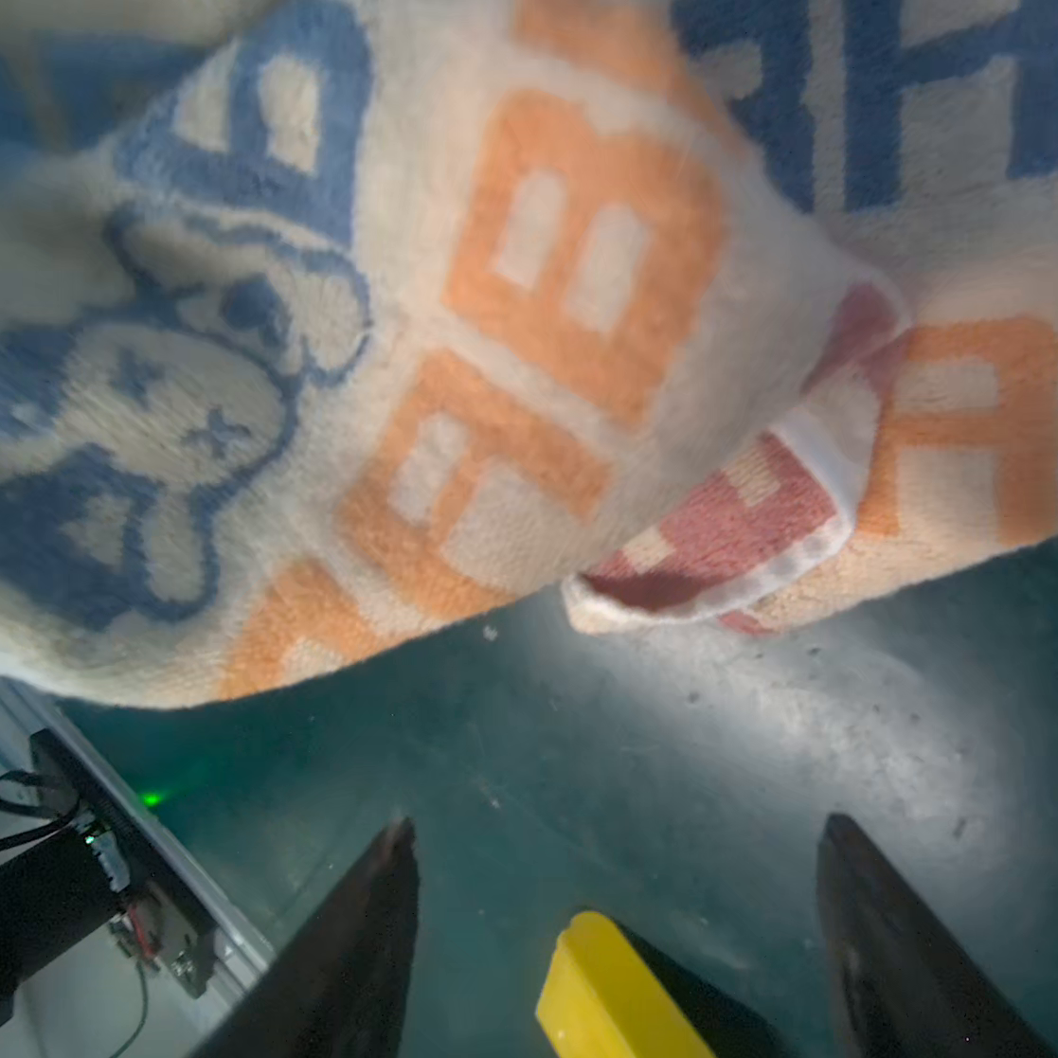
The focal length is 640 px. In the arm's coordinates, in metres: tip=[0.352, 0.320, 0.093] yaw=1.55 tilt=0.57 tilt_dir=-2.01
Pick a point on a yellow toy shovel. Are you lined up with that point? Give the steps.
Yellow toy shovel: pixel (625, 1020)
Going straight down, the gripper lands at: (752, 641)
Gap right in the image ~ -0.029 m
Gap up in the image ~ -0.119 m
Image right, in the arm's axes = (cos(yaw), sin(yaw)) = (cos(1.55), sin(1.55)) = (0.021, 1.000)
Image up, in the arm's axes = (-sin(yaw), cos(yaw)) = (-1.000, 0.021)
Move = gap right * image right + gap up * image up = -0.029 * (0.021, 1.000) + (-0.119) * (-1.000, 0.021) = (0.118, -0.031) m
Target = tip + move = (0.352, 0.320) + (0.118, -0.031) = (0.470, 0.289) m
Length of the move = sqrt(0.118**2 + (-0.031)**2) = 0.122 m
Lined up (within 0.02 m)? 0.122 >= 0.02, so no
